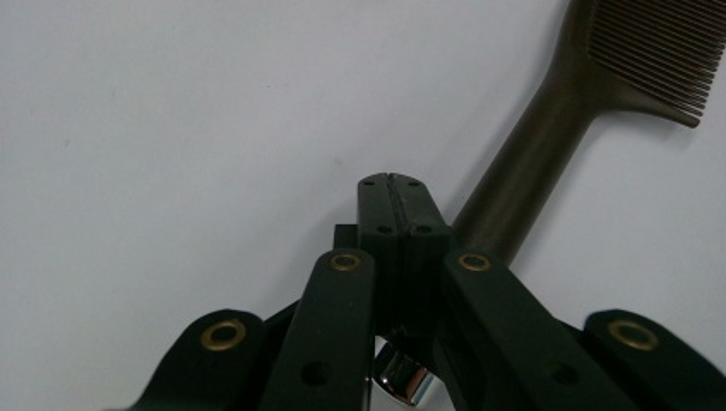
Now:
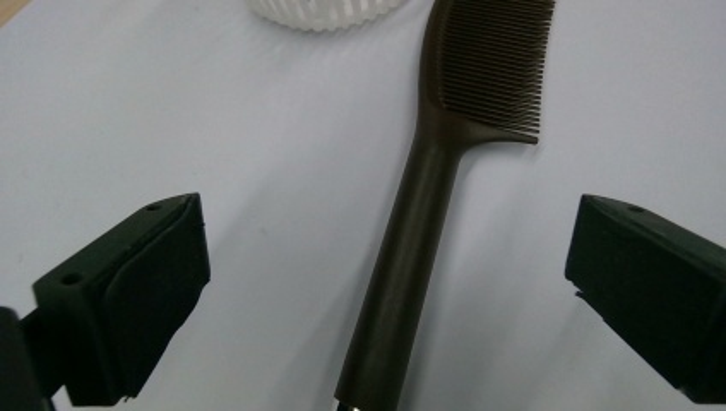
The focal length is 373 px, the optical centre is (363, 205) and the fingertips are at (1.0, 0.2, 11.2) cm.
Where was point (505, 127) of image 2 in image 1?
[662, 99]
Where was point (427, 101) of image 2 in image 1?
[569, 46]
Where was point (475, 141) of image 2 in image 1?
[617, 104]
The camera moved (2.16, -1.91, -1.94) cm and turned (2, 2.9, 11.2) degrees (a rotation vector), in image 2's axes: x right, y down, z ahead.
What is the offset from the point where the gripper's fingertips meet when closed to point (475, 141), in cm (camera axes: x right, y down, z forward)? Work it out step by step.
Match in image 1: (617, 104)
Lens distortion: small
Corrected for the turn = (617, 104) rotated by (-2, -2.9, -11.2) degrees = (566, 77)
Shift in x = 566 - 475 = 91 px
Pixels from centre = 566 - 363 = 203 px
Depth = (focal length * move right - pixels from centre * move ahead) / shift = (373 * 2.16 - 203 * (-1.94)) / 91 = (805.68 - (-393.82)) / 91 = 1199.5 / 91 = 13.2 cm
Right of the camera = (x - centre x) * depth / focal length = (475 - 363) * 13.2 / 373 = 4.0 cm
Down from the camera = (y - centre y) * depth / focal length = (141 - 205) * 13.2 / 373 = -2.3 cm
From the fingertips = (right, down, depth) - fingertips = (4.0, -2.3, 13.2) - (1.0, 0.2, 11.2) = (3.0, -2.5, 2.0) cm
If I closed now, would that point be between the fingertips? no
